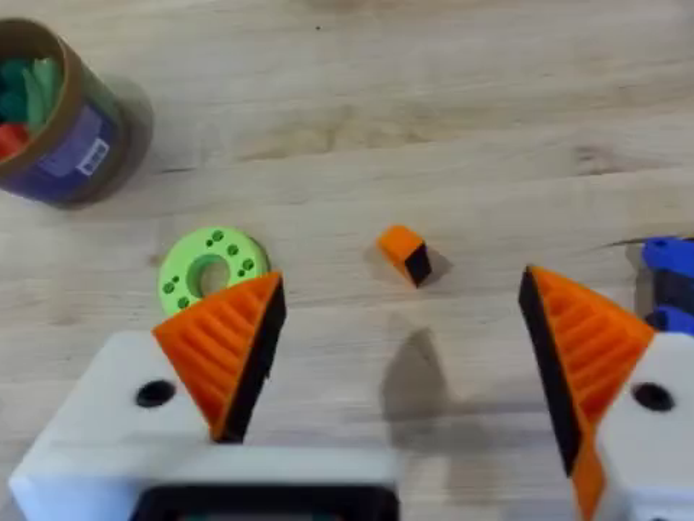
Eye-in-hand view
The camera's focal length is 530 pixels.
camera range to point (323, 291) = 17.2 inches
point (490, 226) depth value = 16.5 inches
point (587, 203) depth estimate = 16.1 inches
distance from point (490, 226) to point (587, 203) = 3.1 inches
